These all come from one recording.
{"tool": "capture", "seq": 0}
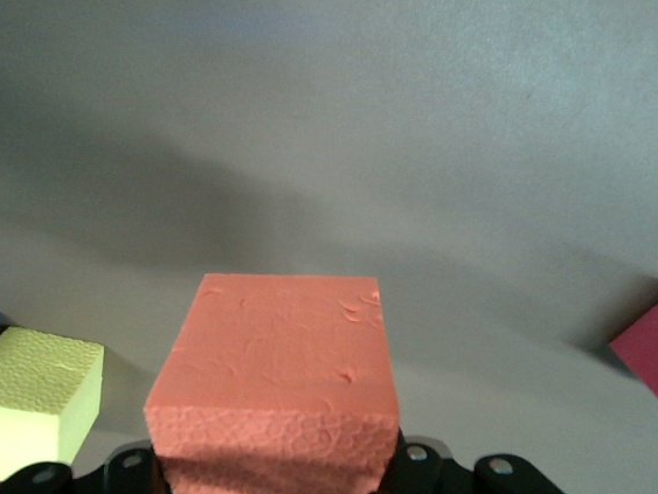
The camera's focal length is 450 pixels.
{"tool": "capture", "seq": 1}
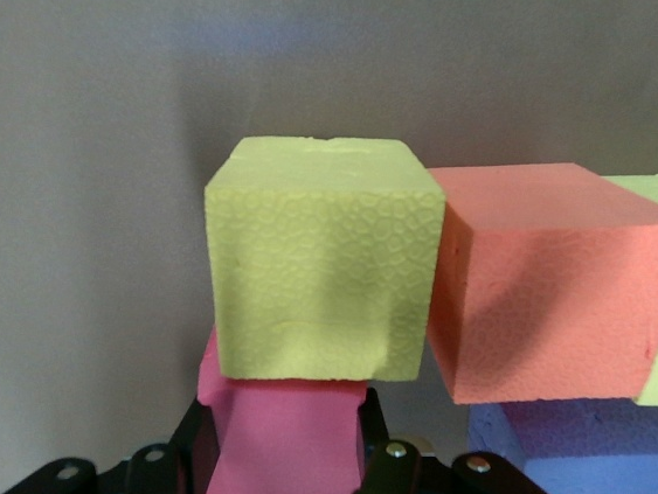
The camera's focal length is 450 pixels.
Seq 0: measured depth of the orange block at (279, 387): 105 mm
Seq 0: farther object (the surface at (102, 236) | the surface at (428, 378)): the surface at (428, 378)
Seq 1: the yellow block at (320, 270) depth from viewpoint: 116 mm
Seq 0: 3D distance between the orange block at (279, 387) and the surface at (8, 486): 65 mm
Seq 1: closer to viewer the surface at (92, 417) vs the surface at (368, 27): the surface at (368, 27)
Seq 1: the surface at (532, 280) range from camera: 121 mm
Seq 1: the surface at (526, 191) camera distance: 142 mm
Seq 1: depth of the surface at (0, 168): 165 mm
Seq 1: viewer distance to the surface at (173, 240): 181 mm
